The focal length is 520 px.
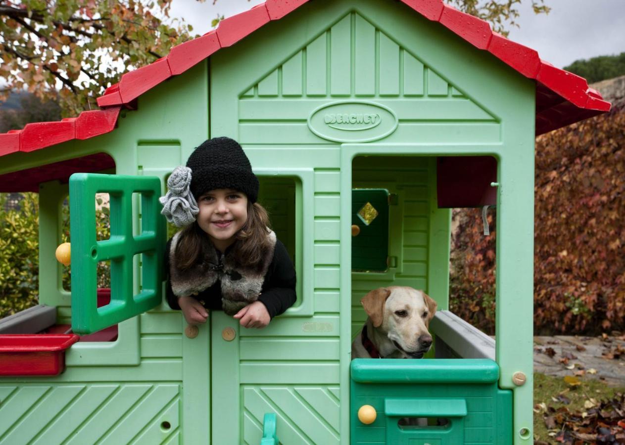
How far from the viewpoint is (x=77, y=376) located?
98.4 inches

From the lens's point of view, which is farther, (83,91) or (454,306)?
(454,306)

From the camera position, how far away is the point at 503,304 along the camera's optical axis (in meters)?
2.46

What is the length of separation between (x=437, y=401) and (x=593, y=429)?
2.96 m

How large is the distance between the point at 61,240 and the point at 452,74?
3065mm

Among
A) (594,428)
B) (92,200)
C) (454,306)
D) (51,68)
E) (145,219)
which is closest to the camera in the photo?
(92,200)

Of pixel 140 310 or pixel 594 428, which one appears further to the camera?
pixel 594 428

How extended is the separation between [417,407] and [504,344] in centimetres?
51

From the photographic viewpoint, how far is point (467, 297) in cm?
835

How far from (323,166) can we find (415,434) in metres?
1.36

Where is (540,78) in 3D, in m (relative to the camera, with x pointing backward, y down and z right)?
(-2.35, -0.65, 1.03)

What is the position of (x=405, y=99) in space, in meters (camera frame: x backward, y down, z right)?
(-2.46, -0.58, 0.44)

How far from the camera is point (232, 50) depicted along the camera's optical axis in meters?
2.44

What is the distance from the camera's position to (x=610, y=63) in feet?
50.1

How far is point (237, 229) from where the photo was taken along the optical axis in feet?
7.63

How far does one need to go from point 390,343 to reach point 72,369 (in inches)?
67.9

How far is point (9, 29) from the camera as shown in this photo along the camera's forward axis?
5.38m

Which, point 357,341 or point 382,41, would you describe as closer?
point 382,41

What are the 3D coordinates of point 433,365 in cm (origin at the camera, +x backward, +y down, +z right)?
(-245, 67, 57)

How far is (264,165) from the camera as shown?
2.47m

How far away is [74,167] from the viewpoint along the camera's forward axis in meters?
3.25

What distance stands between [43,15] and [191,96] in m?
3.90

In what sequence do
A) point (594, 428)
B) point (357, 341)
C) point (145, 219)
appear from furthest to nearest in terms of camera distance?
point (594, 428) > point (357, 341) > point (145, 219)
